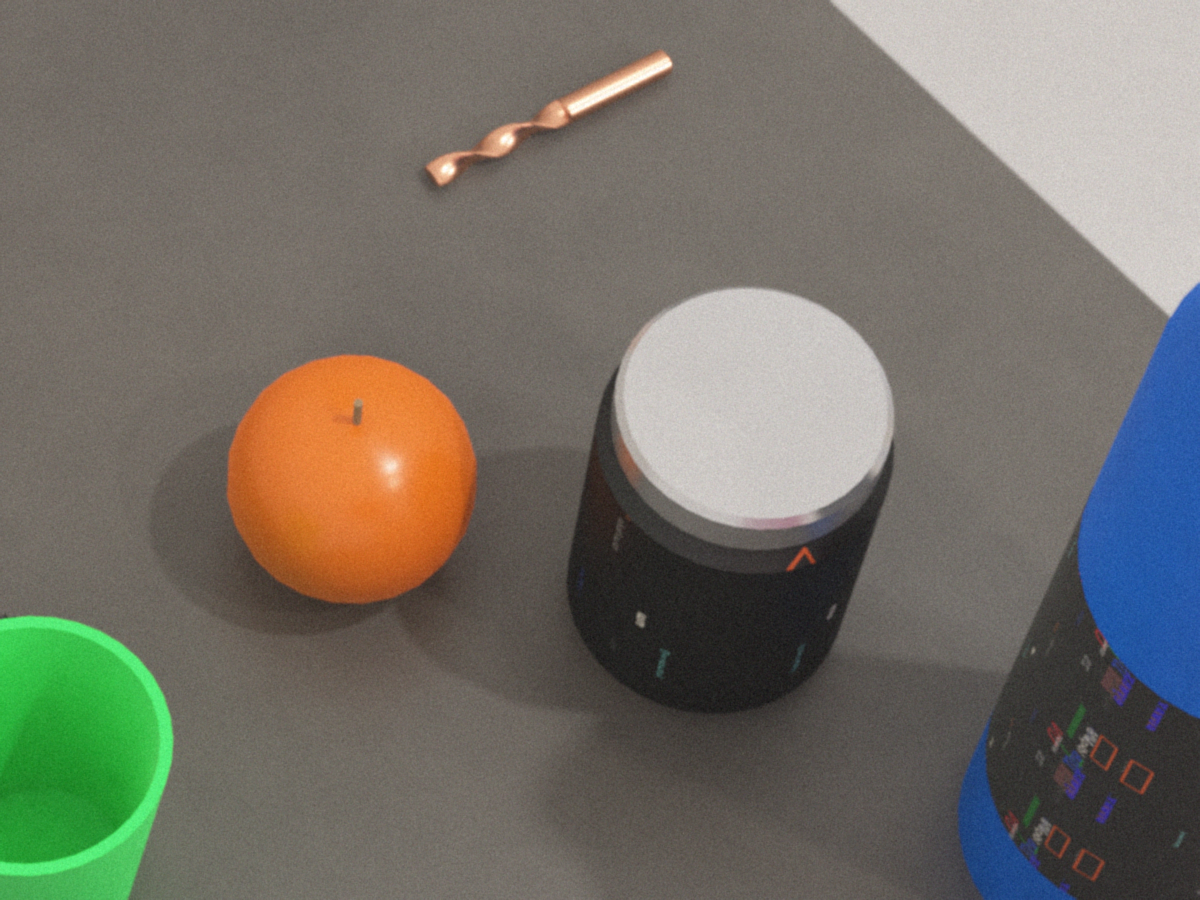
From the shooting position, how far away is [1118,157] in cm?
189.4

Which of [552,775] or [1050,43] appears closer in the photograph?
[552,775]

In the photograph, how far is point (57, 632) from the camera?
2.981ft

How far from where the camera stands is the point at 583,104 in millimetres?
1092

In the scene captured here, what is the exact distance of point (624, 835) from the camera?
0.982 metres

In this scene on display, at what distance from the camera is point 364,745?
987 mm

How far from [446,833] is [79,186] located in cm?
23.3

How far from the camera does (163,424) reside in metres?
1.031

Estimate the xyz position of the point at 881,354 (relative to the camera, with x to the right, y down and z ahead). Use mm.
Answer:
(83, -28, 1067)

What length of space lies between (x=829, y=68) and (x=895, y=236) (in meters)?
0.064

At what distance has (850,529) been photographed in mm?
931

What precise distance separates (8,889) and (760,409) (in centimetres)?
22.5

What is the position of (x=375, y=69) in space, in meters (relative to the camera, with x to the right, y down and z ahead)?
(-0.069, -0.116, 1.100)

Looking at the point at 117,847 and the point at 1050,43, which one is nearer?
the point at 117,847

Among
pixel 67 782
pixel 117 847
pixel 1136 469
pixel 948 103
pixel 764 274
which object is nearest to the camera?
pixel 1136 469

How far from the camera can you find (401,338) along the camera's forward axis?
1.053 metres

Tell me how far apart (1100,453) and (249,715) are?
0.263 m
